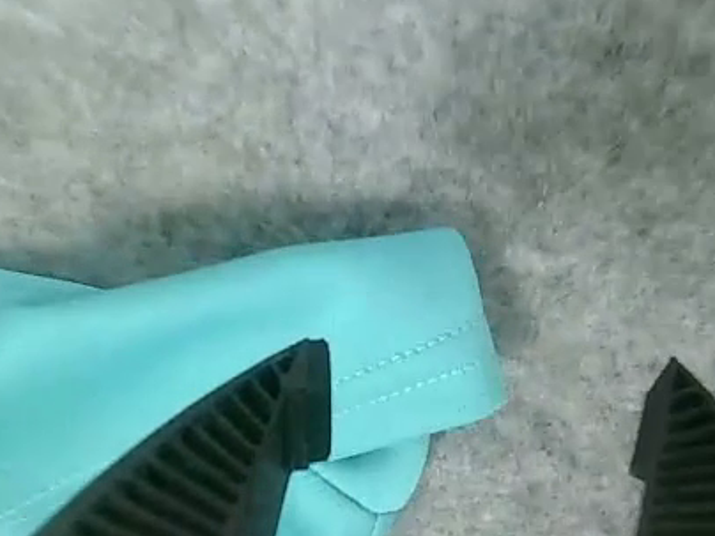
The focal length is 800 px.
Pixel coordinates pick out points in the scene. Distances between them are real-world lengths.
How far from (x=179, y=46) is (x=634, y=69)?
9.2 centimetres

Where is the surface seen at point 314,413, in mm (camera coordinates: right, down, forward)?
(-7, 22, 123)

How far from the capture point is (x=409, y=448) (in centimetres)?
17.5

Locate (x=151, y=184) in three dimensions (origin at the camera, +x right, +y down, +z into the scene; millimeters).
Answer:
(-44, -18, 170)

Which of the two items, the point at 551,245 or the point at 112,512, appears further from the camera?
the point at 551,245

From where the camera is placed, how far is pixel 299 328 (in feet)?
0.491

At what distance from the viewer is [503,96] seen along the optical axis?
16.0 centimetres

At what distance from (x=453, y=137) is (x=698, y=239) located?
0.179 feet

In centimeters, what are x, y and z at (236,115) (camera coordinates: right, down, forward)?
(-2.5, -3.2, 16.5)

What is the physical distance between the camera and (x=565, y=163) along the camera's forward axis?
0.162 m

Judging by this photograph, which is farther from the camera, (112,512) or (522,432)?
(522,432)

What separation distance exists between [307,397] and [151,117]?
7.7cm

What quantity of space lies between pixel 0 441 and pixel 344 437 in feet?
0.239

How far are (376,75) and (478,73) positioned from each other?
0.021 m

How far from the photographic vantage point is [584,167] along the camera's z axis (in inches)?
6.35

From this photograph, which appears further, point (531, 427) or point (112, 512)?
point (531, 427)

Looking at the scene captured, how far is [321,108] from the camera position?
164 mm

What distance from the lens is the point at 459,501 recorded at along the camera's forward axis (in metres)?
0.181

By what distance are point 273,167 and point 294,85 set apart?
17 millimetres

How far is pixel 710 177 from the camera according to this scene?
0.523 ft

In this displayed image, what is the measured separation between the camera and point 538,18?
156 mm
